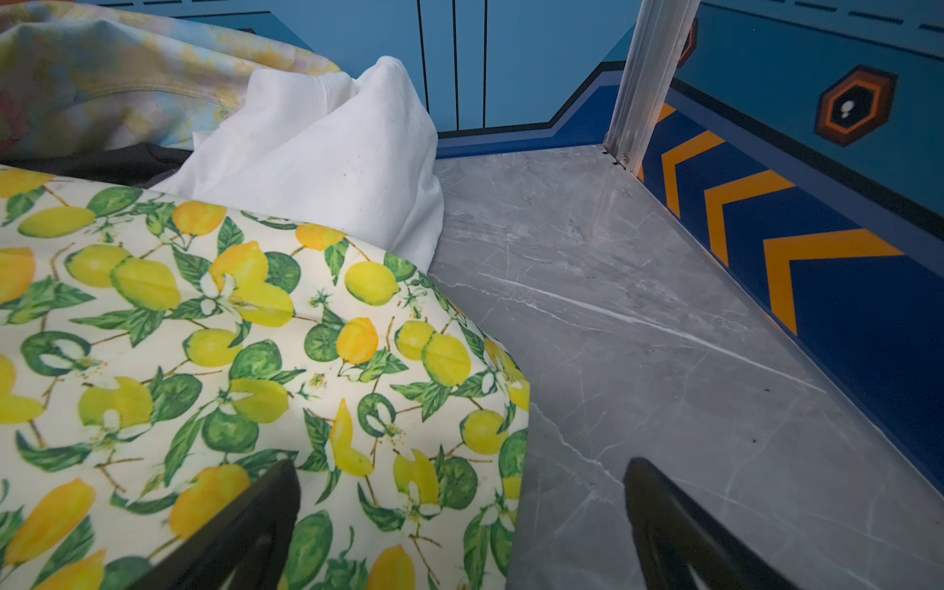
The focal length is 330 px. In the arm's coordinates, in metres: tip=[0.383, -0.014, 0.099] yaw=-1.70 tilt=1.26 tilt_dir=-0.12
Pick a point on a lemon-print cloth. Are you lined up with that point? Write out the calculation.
Lemon-print cloth: pixel (214, 340)
Going straight down, the gripper lands at: (463, 530)
Error right in the picture ≈ -0.113 m
Error up in the picture ≈ 0.062 m
Picture right, in the arm's axes = (cos(yaw), sin(yaw)) = (cos(-1.70), sin(-1.70)) = (-0.129, -0.992)
Picture up, in the arm's axes = (-sin(yaw), cos(yaw)) = (0.992, -0.129)
Move = error right × picture right + error up × picture up = -0.113 × (-0.129, -0.992) + 0.062 × (0.992, -0.129) = (0.076, 0.104) m
Target = tip + move = (0.383, -0.014) + (0.076, 0.104) = (0.459, 0.090) m
Length of the move = √(0.076² + 0.104²) = 0.129 m
Lined up (within 0.02 m)? 0.129 ≥ 0.02, so no
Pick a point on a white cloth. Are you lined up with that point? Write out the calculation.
White cloth: pixel (322, 154)
Going straight down, the gripper lands at: (463, 530)
Error right in the picture ≈ -0.078 m
Error up in the picture ≈ 0.157 m
Picture right, in the arm's axes = (cos(yaw), sin(yaw)) = (cos(-1.70), sin(-1.70)) = (-0.129, -0.992)
Picture up, in the arm's axes = (-sin(yaw), cos(yaw)) = (0.992, -0.129)
Move = error right × picture right + error up × picture up = -0.078 × (-0.129, -0.992) + 0.157 × (0.992, -0.129) = (0.166, 0.057) m
Target = tip + move = (0.383, -0.014) + (0.166, 0.057) = (0.549, 0.043) m
Length of the move = √(0.166² + 0.057²) = 0.176 m
Lined up (within 0.02 m)? 0.176 ≥ 0.02, so no
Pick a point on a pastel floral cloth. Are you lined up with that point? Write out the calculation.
Pastel floral cloth: pixel (109, 78)
Going straight down, the gripper lands at: (463, 530)
Error right in the picture ≈ -0.282 m
Error up in the picture ≈ 0.274 m
Picture right, in the arm's axes = (cos(yaw), sin(yaw)) = (cos(-1.70), sin(-1.70)) = (-0.129, -0.992)
Picture up, in the arm's axes = (-sin(yaw), cos(yaw)) = (0.992, -0.129)
Move = error right × picture right + error up × picture up = -0.282 × (-0.129, -0.992) + 0.274 × (0.992, -0.129) = (0.308, 0.244) m
Target = tip + move = (0.383, -0.014) + (0.308, 0.244) = (0.691, 0.230) m
Length of the move = √(0.308² + 0.244²) = 0.393 m
Lined up (within 0.02 m)? 0.393 ≥ 0.02, so no
